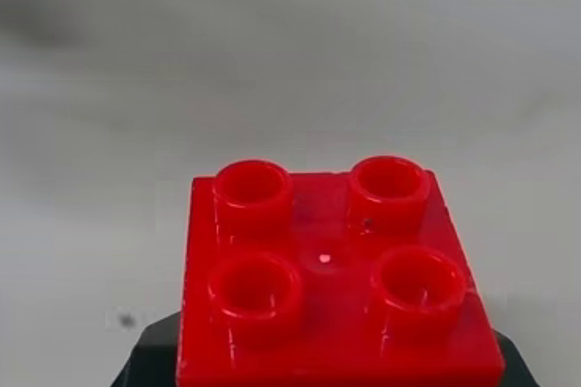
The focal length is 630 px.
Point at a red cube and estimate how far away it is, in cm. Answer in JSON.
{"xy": [341, 365], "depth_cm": 6.1}
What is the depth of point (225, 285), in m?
0.063
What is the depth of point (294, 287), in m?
0.062
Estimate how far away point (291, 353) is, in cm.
6.2
